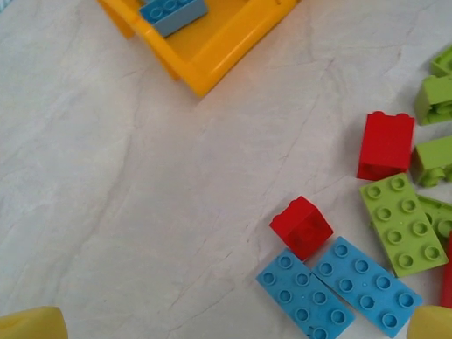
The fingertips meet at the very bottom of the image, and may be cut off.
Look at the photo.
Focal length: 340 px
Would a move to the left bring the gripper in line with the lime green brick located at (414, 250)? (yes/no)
no
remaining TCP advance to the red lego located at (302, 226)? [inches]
5.0 inches
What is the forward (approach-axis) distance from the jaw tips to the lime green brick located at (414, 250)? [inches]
4.3 inches
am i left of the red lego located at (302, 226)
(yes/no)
yes
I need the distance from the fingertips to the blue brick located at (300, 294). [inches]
5.8 inches
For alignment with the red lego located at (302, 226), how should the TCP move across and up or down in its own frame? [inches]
right: 1.8 inches and down: 1.8 inches
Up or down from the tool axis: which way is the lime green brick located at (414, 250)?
down
